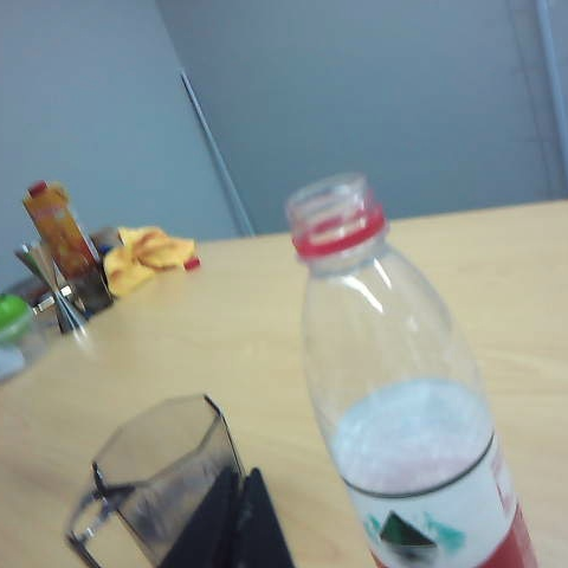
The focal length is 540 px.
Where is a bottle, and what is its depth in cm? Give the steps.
Location: (401, 411)
Edge pixels: (315, 407), (474, 359)
Size in the image = √((474 - 315)² + (407 - 359)²) = 166 px
True size ≈ 6.0 cm
Depth = focal length × true size / size in the image = 540 × 6.0 / 166 = 19.5 cm
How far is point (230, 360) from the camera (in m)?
0.629
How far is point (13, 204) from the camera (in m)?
2.007
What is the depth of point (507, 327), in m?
0.489
